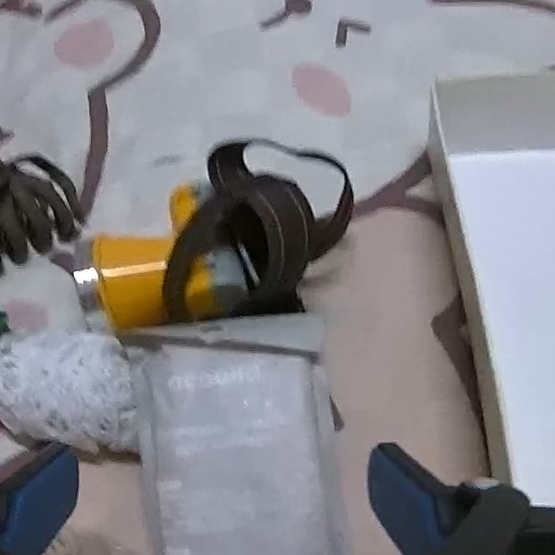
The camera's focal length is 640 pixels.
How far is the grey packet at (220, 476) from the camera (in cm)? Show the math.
Physical size: about 6.5 cm
Endpoints: (144, 483), (335, 467)
Apparent size = sqrt((335 - 144)^2 + (483 - 467)^2) = 192 px
Depth = focal length * physical size / apparent size = 640 * 6.5 / 192 = 21.7 cm
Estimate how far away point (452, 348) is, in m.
0.256
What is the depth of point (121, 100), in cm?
37.4
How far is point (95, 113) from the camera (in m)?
0.373
